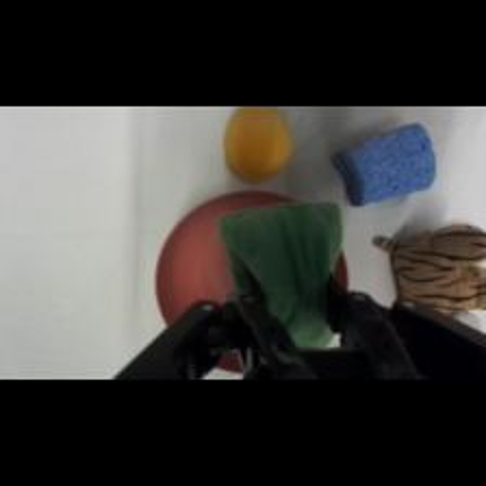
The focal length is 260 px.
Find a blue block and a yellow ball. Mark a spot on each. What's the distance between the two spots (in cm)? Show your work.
Blue block: at (385, 163), depth ≈ 23.7 cm
Yellow ball: at (257, 142), depth ≈ 22.1 cm
Difference across the image ≈ 11.7 cm
Depth difference = 23.7 - 22.1 = 1.6 cm
Total distance = √(difference across the image² + depth difference²) = √(11.7² + 1.6²) = 11.8 cm
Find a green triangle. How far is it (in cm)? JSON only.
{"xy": [285, 263], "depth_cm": 14.2}
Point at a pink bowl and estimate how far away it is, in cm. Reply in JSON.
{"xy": [194, 261], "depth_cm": 27.9}
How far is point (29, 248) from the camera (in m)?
0.299
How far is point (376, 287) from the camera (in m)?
0.301
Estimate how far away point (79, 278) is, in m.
0.305
